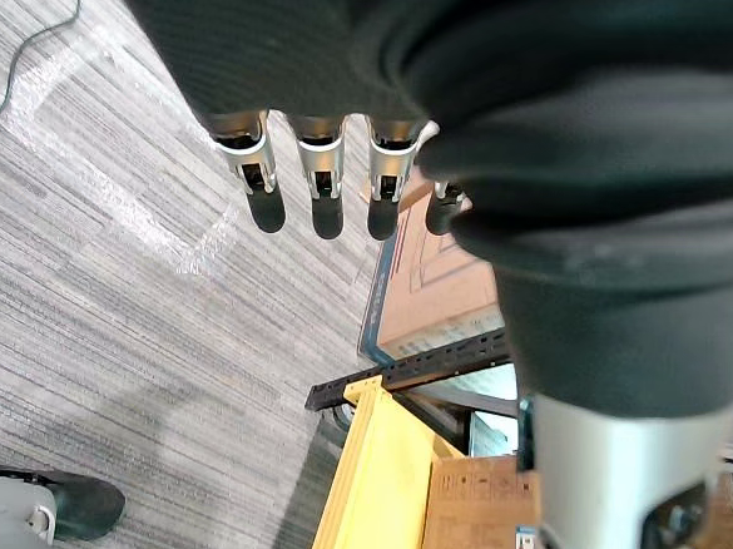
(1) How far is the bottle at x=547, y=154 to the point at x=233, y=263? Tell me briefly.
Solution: I don't see a bottle.
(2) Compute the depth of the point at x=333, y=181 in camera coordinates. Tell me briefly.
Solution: Roughly 15.9 cm from the viewpoint.
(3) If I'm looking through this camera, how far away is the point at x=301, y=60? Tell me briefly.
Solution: It's about 7.1 cm away.
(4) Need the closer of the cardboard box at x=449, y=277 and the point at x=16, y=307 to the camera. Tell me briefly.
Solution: the point at x=16, y=307
